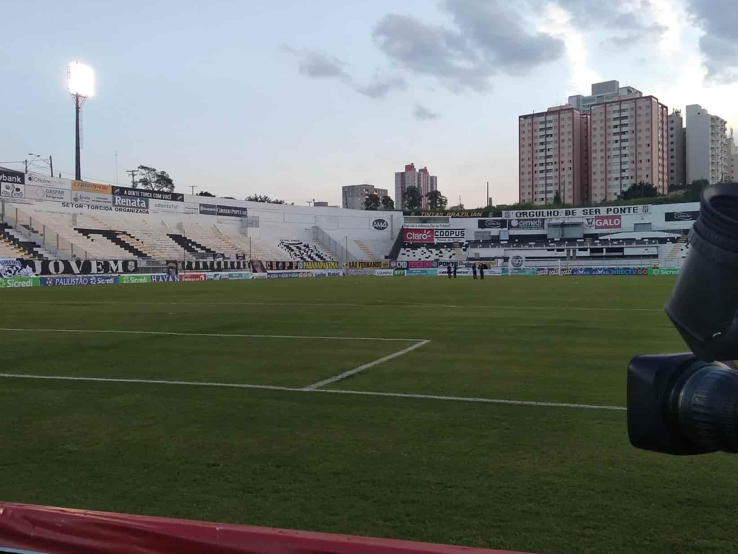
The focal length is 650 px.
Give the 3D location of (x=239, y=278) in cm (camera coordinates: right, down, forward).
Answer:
(-1000, 16, 5018)

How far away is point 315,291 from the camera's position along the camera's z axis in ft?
93.8

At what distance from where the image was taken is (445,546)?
4.88 ft

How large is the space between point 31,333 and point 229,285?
77.6ft

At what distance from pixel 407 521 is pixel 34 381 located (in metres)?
6.17

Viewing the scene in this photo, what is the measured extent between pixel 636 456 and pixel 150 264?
160 ft

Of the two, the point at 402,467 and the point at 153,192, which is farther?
the point at 153,192

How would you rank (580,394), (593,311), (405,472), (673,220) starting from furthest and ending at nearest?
(673,220) → (593,311) → (580,394) → (405,472)

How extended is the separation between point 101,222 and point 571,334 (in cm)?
5146

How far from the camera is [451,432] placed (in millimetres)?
5455

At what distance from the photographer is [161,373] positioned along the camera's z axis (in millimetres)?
8475

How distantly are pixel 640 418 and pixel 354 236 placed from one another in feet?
257

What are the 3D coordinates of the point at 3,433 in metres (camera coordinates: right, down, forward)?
(-3.12, 1.34, 5.63)

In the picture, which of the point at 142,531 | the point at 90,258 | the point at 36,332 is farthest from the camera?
the point at 90,258

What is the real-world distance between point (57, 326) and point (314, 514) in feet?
40.9

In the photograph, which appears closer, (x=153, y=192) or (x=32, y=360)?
(x=32, y=360)

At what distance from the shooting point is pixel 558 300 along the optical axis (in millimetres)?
21706

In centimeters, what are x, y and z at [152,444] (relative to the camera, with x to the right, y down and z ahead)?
(-175, 135, 528)

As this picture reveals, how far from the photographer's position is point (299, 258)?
7001 cm

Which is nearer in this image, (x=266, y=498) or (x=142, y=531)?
(x=142, y=531)

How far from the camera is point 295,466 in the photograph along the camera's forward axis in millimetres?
4601

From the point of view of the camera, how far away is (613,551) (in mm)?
3114

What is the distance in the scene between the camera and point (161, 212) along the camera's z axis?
62.7 meters
